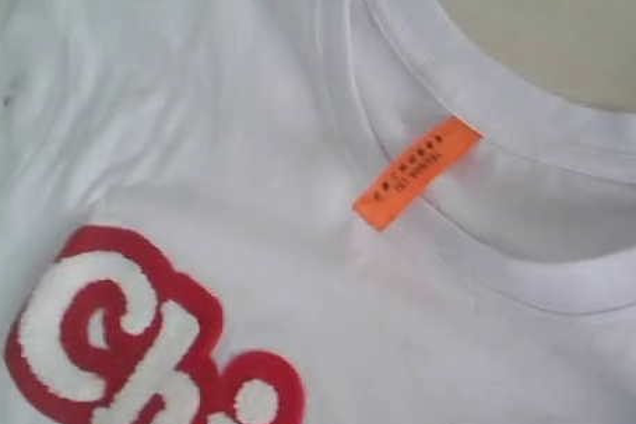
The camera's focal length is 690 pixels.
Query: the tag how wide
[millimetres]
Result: About 15 mm
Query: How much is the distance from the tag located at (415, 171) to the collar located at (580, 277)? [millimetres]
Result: About 68 mm
